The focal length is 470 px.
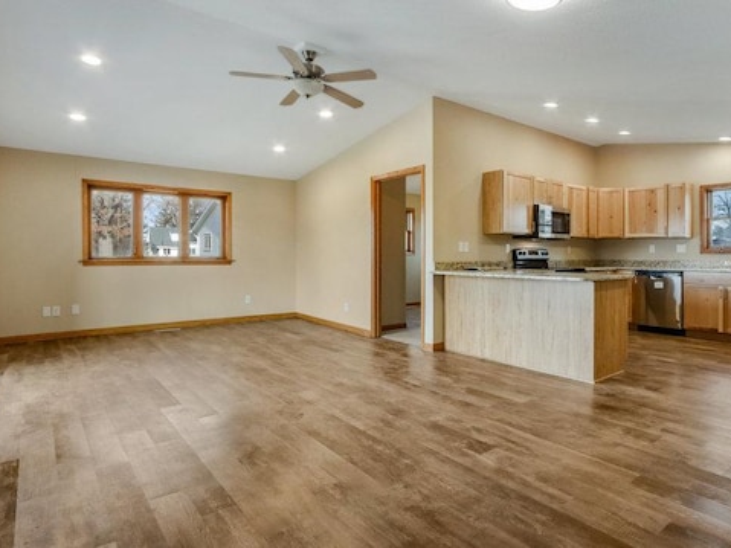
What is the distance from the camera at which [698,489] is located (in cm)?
199

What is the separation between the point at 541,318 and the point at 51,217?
6.04 metres

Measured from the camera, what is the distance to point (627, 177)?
21.9 ft

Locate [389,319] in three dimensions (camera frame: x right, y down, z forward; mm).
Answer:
(371, 669, 6792)

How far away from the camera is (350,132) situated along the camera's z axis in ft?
19.9

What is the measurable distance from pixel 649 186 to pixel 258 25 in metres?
5.57

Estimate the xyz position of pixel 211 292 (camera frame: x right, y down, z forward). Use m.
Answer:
(-2.34, 0.28, 7.35)

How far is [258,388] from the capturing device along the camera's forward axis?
12.5ft

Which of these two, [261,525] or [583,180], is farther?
[583,180]

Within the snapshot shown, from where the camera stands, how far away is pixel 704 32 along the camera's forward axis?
2.90 m

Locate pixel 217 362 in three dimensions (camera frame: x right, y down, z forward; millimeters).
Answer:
(-1462, 884, 4777)

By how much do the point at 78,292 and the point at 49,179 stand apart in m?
1.47

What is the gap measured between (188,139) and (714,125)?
6297 mm

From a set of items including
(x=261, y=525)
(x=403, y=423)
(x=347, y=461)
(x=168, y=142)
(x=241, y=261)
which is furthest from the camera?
(x=241, y=261)

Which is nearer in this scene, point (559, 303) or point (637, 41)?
point (637, 41)

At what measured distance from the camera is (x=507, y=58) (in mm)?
3766

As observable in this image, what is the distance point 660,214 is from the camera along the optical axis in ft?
20.2

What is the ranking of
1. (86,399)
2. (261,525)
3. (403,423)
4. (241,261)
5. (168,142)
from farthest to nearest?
(241,261)
(168,142)
(86,399)
(403,423)
(261,525)

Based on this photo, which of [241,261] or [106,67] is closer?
[106,67]

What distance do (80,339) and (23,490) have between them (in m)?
4.49

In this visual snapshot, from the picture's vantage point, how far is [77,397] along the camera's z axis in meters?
3.70

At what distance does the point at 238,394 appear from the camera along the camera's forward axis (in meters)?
3.67

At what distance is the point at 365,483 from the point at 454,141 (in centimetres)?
406
